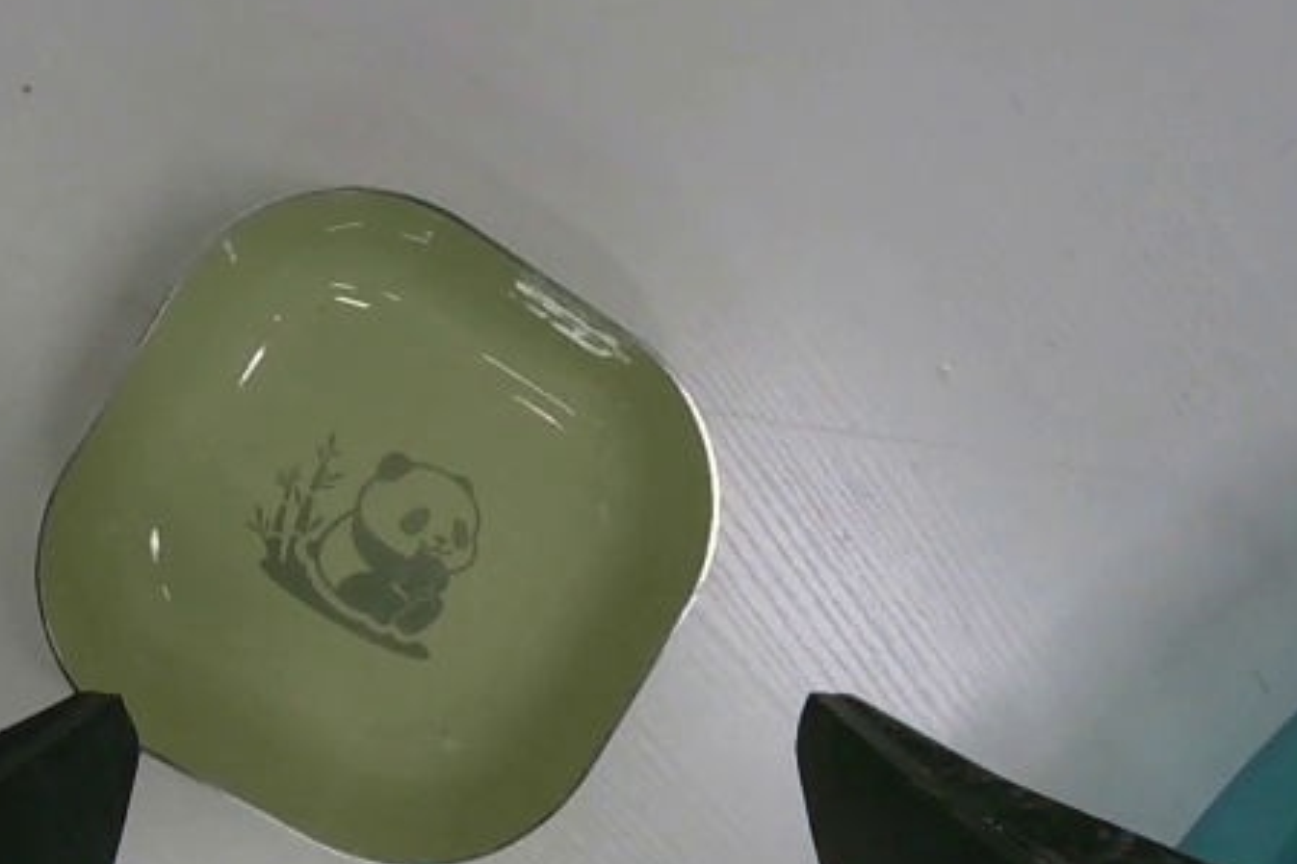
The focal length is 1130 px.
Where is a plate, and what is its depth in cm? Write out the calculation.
Position in the image: (376, 533)
Endpoints: (124, 377), (636, 686)
Apparent size = sqrt((636 - 124)^2 + (686 - 377)^2) = 598 px
Actual size ≈ 14.1 cm
Depth = focal length * actual size / apparent size = 1130 * 14.1 / 598 = 26.6 cm
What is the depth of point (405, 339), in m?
0.287
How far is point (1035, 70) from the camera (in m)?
0.316
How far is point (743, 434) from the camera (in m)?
0.314
